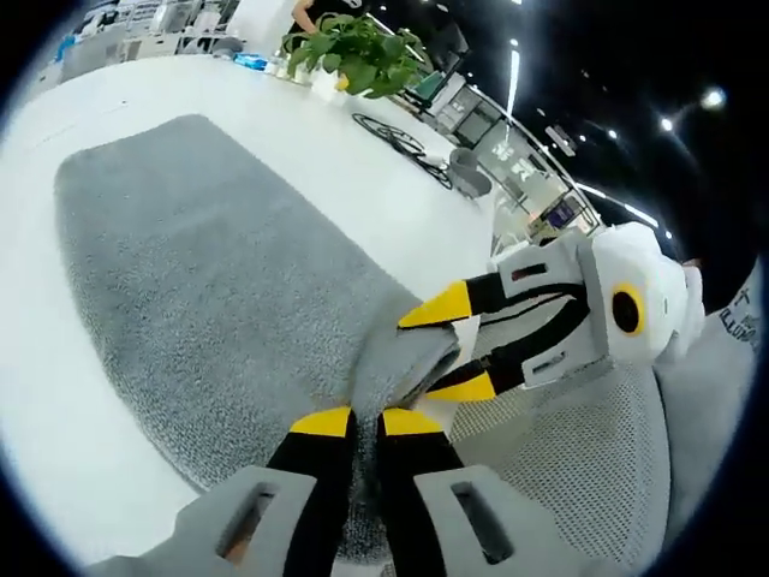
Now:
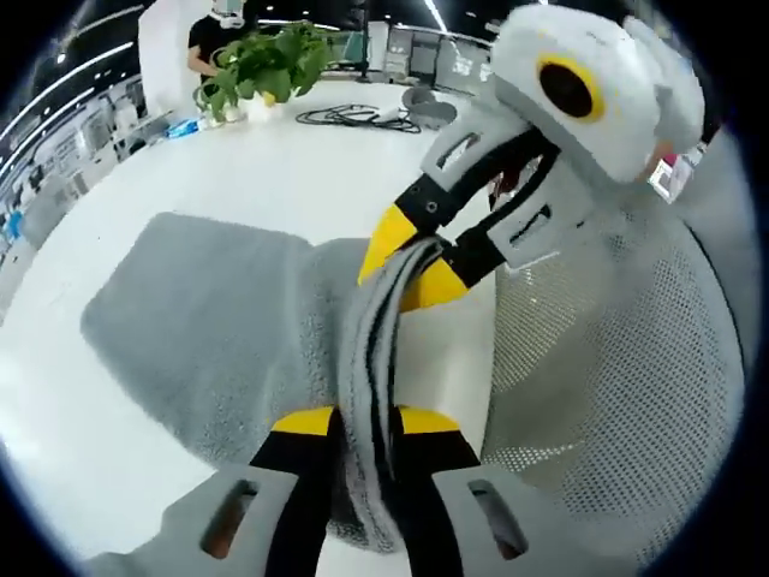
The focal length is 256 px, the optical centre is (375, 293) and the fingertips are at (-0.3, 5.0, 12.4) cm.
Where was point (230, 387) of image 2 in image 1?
[202, 334]
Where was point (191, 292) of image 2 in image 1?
[196, 209]
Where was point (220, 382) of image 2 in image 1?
[192, 323]
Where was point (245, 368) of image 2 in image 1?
[230, 323]
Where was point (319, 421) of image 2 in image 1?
[337, 422]
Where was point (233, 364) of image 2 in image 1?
[216, 312]
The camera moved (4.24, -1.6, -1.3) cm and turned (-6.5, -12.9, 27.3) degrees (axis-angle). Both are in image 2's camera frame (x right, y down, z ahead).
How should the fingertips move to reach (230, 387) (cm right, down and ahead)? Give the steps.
Match in image 1: (202, 334)
Lens distortion: too large to triangulate
Depth by eye ~ 12.9 cm
Right of the camera ~ -8.8 cm
Down from the camera ~ 5.7 cm
Offset = (right, down, depth) - fingertips = (-8.8, 5.7, 12.9) - (-0.3, 5.0, 12.4) = (-8.5, 0.7, 0.5) cm
Would closing now pinch that exact spot? no
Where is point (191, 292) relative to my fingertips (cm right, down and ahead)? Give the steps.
Match in image 1: (196, 209)
Lens distortion: large, but it mostly cancels out here
Corrected for the turn = (196, 209) rotated by (6.5, 12.9, -27.3) degrees = (245, 261)
Shift in x = 245 - 191 = 54 px
Pixels from centre = 245 - 375 = -130 px
Depth = (focal length * move right - pixels from centre * move ahead) / shift = (256 * 4.24 - (-130) * (-1.3)) / 54 = (1085.44 - 169) / 54 = 916.44 / 54 = 17.0 cm
Right of the camera ~ -15.1 cm
Down from the camera ~ -0.1 cm
Offset = (right, down, depth) - fingertips = (-15.1, -0.1, 17.0) - (-0.3, 5.0, 12.4) = (-14.8, -5.1, 4.6) cm
Would closing now pinch that exact spot? no
